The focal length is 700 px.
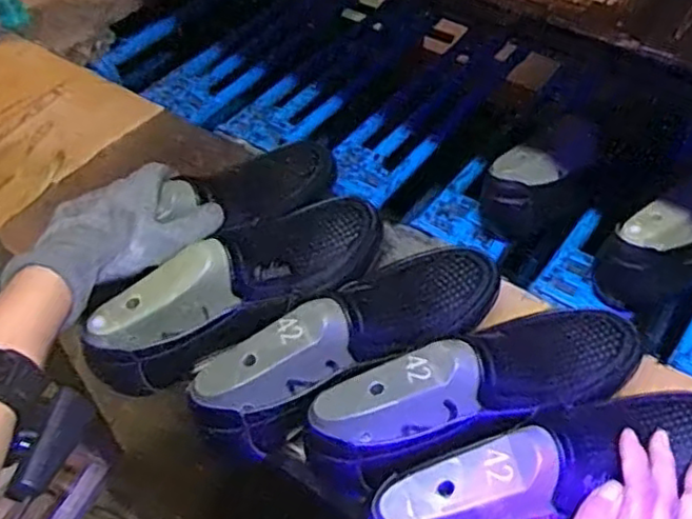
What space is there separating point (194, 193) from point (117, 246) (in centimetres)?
9.0

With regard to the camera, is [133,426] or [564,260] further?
[133,426]

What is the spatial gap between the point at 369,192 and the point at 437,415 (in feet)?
1.090

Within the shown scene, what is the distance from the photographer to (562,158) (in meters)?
0.668

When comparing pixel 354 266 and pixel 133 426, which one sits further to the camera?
pixel 133 426

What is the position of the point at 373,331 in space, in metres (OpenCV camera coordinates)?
(0.020, 0.053, 0.522)

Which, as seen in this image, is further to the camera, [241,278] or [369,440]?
[241,278]

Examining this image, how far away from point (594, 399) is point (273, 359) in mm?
237

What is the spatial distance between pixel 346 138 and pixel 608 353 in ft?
1.347

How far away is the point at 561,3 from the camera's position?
93.9 centimetres

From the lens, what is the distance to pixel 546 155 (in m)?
0.663

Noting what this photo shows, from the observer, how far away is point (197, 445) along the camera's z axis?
3.986 feet

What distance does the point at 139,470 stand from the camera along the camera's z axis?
3.890 feet

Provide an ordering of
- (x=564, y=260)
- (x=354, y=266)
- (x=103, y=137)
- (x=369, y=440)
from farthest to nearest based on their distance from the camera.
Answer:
(x=103, y=137), (x=564, y=260), (x=354, y=266), (x=369, y=440)

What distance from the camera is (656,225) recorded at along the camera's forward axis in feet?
1.957

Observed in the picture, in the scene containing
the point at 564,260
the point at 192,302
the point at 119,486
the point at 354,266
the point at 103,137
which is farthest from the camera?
the point at 119,486

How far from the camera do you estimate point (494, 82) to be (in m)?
0.889

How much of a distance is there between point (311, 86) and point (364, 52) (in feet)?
0.373

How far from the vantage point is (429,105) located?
865 mm

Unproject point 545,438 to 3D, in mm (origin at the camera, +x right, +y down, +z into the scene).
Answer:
(125, 113, 438)

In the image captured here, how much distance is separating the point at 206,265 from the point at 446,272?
0.623 ft

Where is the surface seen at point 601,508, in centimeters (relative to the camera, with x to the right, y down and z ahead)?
(15.9, 15.5, 43.0)

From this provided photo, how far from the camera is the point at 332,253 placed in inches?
23.72
